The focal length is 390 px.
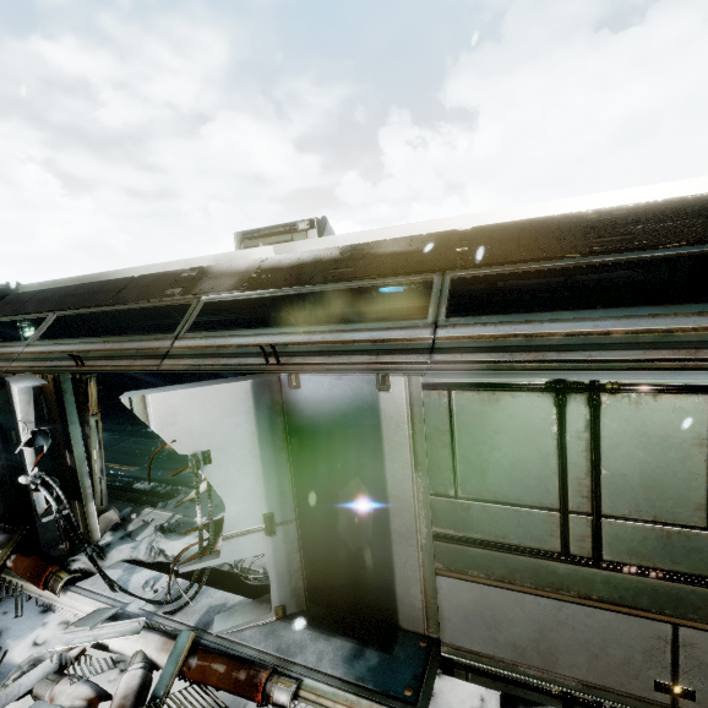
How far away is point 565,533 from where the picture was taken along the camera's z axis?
10.3 feet

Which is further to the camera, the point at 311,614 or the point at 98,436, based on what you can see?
the point at 98,436

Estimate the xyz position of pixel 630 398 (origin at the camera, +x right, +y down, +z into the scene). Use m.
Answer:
(1.98, 0.32, 2.77)

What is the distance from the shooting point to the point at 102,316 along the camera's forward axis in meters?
15.3

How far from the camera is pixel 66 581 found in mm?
5382

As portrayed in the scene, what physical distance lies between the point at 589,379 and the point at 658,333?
77cm

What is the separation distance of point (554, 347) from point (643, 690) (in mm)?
2757

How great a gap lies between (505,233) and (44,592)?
25.8 ft

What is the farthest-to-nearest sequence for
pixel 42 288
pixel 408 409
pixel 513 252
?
pixel 42 288
pixel 513 252
pixel 408 409

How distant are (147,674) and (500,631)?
3.46 meters

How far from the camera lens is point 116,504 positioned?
750 centimetres

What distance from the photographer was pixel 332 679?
146 inches

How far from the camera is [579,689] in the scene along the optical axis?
3313mm

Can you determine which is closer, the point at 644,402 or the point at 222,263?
the point at 644,402

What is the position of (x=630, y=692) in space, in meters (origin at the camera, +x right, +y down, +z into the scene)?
(2.20, 2.69, 3.15)

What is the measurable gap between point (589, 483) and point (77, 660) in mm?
5348

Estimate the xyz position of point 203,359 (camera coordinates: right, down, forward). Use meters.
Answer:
(-1.87, 0.06, 4.95)

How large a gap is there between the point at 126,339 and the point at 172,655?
401 cm

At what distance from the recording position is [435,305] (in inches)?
160

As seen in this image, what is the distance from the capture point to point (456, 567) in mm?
3587

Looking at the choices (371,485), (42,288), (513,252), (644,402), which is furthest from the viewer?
(42,288)

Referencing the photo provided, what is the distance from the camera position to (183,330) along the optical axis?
217 inches

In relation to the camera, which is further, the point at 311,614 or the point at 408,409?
the point at 311,614
